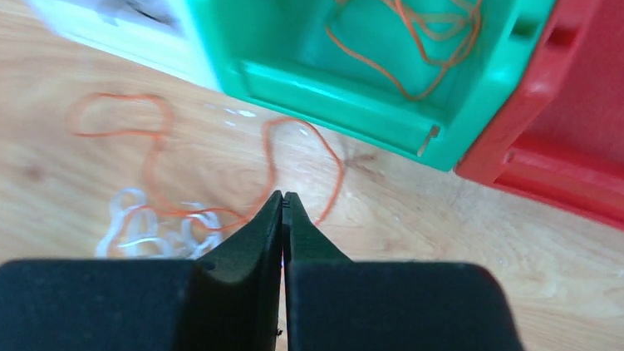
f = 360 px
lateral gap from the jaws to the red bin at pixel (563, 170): 4.3 inches to the right
